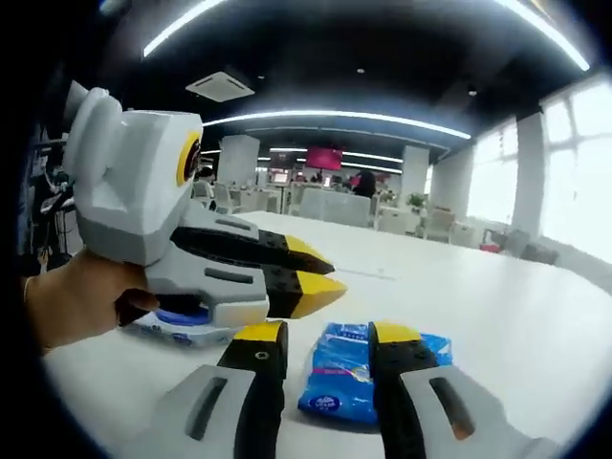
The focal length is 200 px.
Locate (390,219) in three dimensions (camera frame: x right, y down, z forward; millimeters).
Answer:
(1059, -236, 3171)

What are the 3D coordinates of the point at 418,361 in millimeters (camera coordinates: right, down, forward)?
(39, 53, 65)

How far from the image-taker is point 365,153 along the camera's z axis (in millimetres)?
5132

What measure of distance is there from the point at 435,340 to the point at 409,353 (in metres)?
0.121

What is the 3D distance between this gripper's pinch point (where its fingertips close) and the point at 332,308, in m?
0.183

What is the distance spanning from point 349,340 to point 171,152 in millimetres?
182

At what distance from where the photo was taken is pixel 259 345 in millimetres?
77

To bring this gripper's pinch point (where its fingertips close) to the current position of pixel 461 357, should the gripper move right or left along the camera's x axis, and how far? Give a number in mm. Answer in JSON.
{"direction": "right", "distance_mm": 171}

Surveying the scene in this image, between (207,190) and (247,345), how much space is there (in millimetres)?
3722

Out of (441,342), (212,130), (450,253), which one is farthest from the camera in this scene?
(212,130)

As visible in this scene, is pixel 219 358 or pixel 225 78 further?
pixel 225 78

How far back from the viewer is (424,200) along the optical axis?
11.571ft

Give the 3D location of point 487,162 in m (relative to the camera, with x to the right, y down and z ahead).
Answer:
(3.146, -1.400, 2.823)

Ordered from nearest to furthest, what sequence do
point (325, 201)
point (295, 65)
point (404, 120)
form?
point (325, 201) < point (295, 65) < point (404, 120)

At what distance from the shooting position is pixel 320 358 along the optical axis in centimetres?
14.8

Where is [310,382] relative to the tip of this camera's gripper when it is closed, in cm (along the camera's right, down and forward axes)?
(-2.3, 6.3, 0.3)

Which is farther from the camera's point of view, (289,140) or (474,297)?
(289,140)

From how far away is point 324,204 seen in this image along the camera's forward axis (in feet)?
4.414

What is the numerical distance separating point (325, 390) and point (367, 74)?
135.23 inches

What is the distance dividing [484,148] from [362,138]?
3.200 m

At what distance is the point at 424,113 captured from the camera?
121.65 inches

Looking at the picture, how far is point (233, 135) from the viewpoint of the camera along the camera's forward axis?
4.616m

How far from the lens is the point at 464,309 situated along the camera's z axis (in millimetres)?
311

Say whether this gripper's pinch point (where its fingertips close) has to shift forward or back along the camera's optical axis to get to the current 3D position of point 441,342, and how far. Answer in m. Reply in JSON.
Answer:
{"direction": "forward", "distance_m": 0.026}

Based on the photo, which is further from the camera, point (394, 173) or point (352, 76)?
point (394, 173)

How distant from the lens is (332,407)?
111 mm

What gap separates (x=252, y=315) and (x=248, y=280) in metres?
0.019
